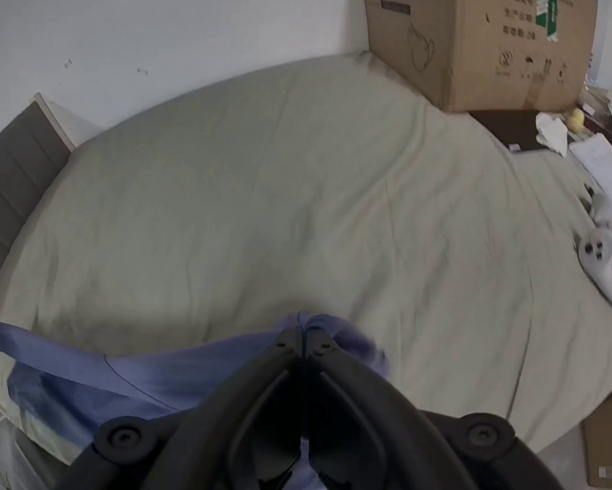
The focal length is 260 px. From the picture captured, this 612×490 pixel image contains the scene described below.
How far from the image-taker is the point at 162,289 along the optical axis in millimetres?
326

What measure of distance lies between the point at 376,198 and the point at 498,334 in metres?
0.240

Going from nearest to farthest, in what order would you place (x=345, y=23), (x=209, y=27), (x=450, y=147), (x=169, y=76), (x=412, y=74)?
(x=450, y=147) < (x=412, y=74) < (x=209, y=27) < (x=345, y=23) < (x=169, y=76)

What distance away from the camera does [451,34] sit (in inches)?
13.15

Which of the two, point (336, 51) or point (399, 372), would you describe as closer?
point (399, 372)

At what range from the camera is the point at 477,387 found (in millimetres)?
200

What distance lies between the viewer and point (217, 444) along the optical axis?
0.152 ft

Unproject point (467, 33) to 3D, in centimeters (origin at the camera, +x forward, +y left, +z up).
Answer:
(31.5, -31.5, 39.5)

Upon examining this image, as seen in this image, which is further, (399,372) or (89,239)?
(89,239)

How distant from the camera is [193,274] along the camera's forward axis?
33.2 centimetres

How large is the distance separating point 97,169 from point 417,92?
980mm

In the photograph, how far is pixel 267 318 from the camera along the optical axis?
0.282 meters

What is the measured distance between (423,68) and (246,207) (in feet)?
1.789

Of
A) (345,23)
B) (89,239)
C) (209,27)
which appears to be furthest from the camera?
(345,23)

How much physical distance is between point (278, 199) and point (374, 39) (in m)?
0.818

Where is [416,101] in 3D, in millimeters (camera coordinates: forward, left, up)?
(510, -263, 331)

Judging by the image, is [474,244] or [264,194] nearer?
[474,244]

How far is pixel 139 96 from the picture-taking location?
838mm

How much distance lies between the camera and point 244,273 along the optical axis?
320 millimetres

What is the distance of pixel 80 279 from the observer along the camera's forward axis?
36.5cm

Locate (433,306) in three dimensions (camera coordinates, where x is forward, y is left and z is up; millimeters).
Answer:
(258, -140, -70)

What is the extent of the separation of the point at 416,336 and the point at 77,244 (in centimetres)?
65.4

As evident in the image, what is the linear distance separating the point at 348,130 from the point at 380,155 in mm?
106
